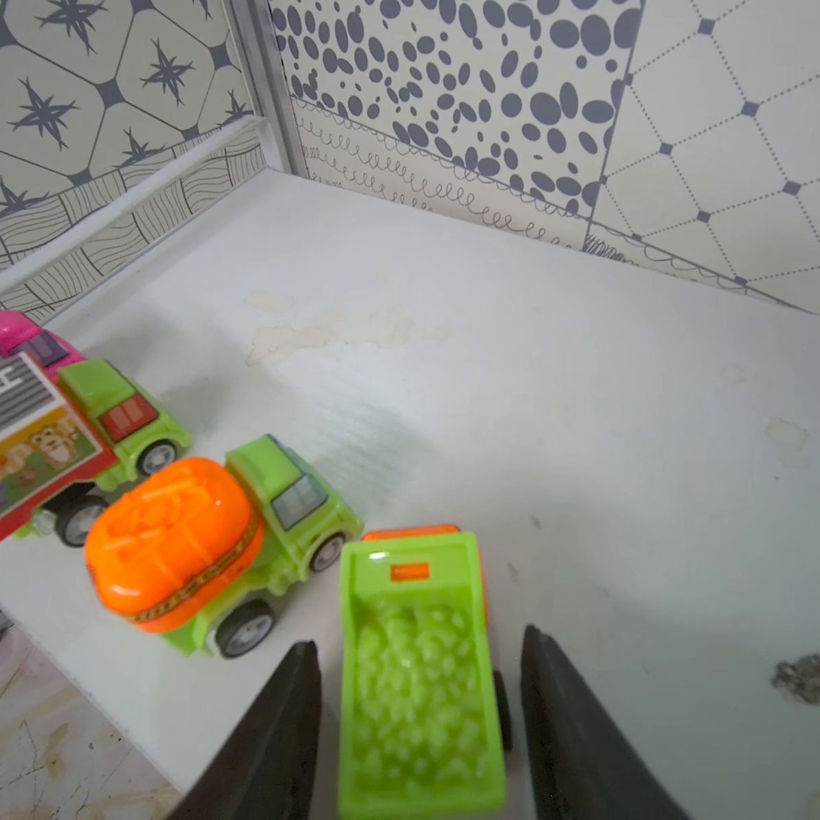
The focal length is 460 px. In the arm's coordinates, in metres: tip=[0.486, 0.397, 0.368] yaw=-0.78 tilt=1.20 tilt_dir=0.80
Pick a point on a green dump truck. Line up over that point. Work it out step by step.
Green dump truck: pixel (416, 674)
Spot straight below the gripper: (418, 662)
Offset right in the picture ≈ 0.000 m
Offset up in the picture ≈ -0.006 m
Picture right, in the arm's axes = (cos(yaw), sin(yaw)) = (cos(-0.78), sin(-0.78)) = (0.711, -0.703)
Picture up, in the arm's axes = (-sin(yaw), cos(yaw)) = (0.703, 0.711)
Move = offset right * picture right + offset up * picture up = 0.000 * (0.711, -0.703) + (-0.006) * (0.703, 0.711) = (-0.004, -0.004) m
Target = tip + move = (0.486, 0.397) + (-0.004, -0.004) = (0.482, 0.393) m
Distance to move = sqrt((-0.004)^2 + (-0.004)^2) = 0.006 m
Already lined up (within 0.02 m)? 0.006 < 0.02, so yes
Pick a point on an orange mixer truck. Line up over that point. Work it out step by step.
Orange mixer truck: pixel (193, 540)
Spot straight below the gripper: (418, 662)
Offset right in the picture ≈ -0.042 m
Offset up in the picture ≈ 0.013 m
Picture right, in the arm's axes = (cos(yaw), sin(yaw)) = (cos(-0.78), sin(-0.78)) = (0.711, -0.703)
Picture up, in the arm's axes = (-sin(yaw), cos(yaw)) = (0.703, 0.711)
Move = offset right * picture right + offset up * picture up = -0.042 * (0.711, -0.703) + 0.013 * (0.703, 0.711) = (-0.021, 0.039) m
Target = tip + move = (0.486, 0.397) + (-0.021, 0.039) = (0.465, 0.436) m
Distance to move = sqrt((-0.021)^2 + 0.039^2) = 0.044 m
Already lined up (within 0.02 m)? 0.044 >= 0.02, so no
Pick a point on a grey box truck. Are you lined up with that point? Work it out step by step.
Grey box truck: pixel (0, 439)
Spot straight below the gripper: (418, 662)
Offset right in the picture ≈ -0.090 m
Offset up in the picture ≈ 0.034 m
Picture right, in the arm's axes = (cos(yaw), sin(yaw)) = (cos(-0.78), sin(-0.78)) = (0.711, -0.703)
Picture up, in the arm's axes = (-sin(yaw), cos(yaw)) = (0.703, 0.711)
Move = offset right * picture right + offset up * picture up = -0.090 * (0.711, -0.703) + 0.034 * (0.703, 0.711) = (-0.040, 0.087) m
Target = tip + move = (0.486, 0.397) + (-0.040, 0.087) = (0.446, 0.484) m
Distance to move = sqrt((-0.040)^2 + 0.087^2) = 0.096 m
Lined up (within 0.02 m)? 0.096 >= 0.02, so no
